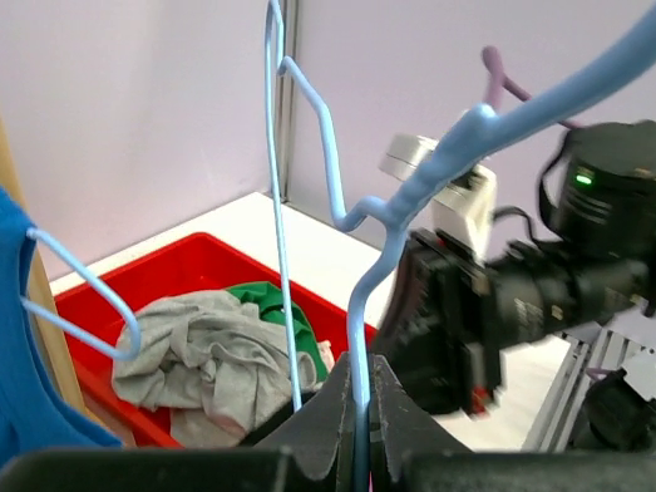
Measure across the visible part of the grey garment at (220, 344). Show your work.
Actual size ≈ 15.2 cm
Edges: (173, 408), (252, 303)
Size in pixels = √((252 − 173)² + (408 − 303)²) = 131 px
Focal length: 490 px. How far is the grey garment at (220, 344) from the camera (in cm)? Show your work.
Distance from the camera = focal length × actual size / size in pixels = 490 × 15.2 / 131 = 56.9 cm
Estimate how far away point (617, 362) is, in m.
0.805
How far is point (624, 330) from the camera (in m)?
0.857
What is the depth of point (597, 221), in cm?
25.8
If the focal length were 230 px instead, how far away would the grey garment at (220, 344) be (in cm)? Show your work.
Distance from the camera = focal length × actual size / size in pixels = 230 × 15.2 / 131 = 26.7 cm
